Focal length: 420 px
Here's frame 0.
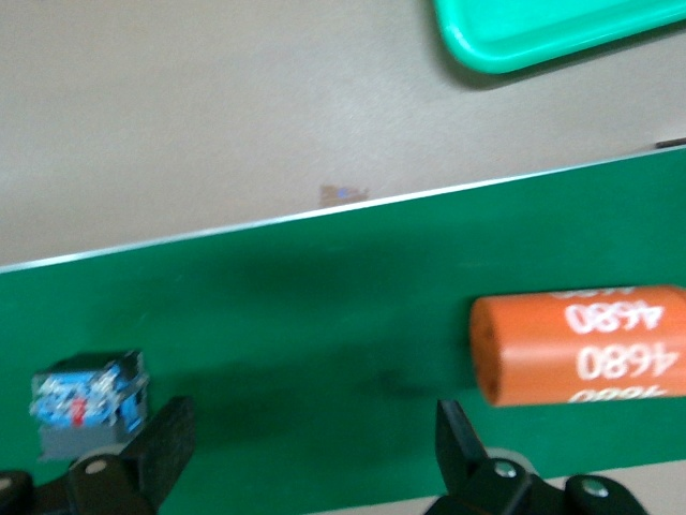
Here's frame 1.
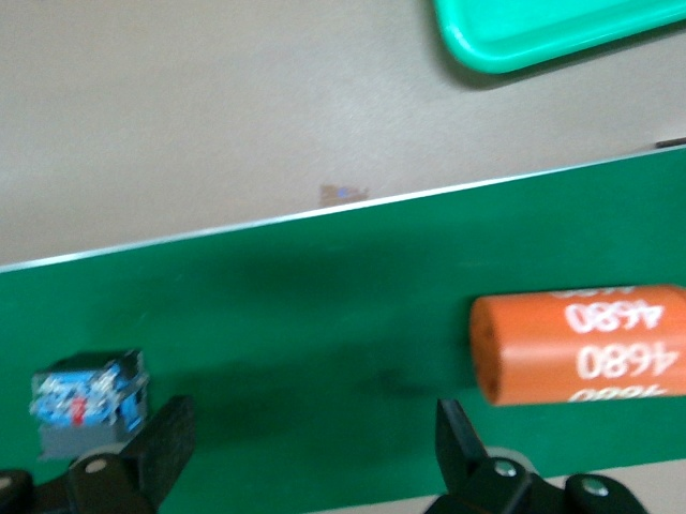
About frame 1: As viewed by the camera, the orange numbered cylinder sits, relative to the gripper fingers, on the right.
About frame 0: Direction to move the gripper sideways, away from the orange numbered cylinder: left.
